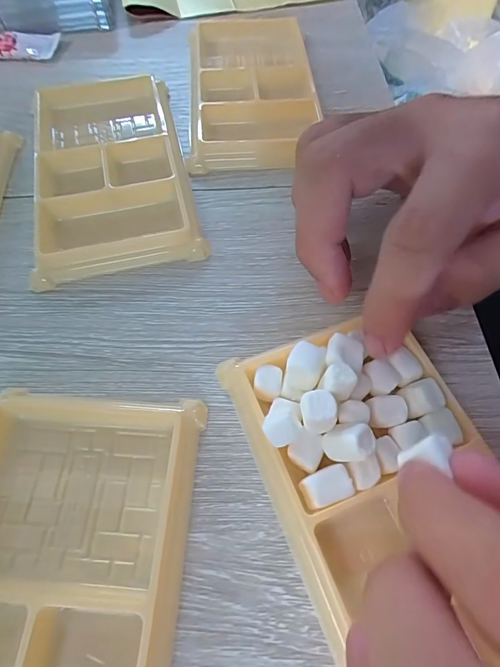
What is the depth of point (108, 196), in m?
0.193
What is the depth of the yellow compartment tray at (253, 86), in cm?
23.4
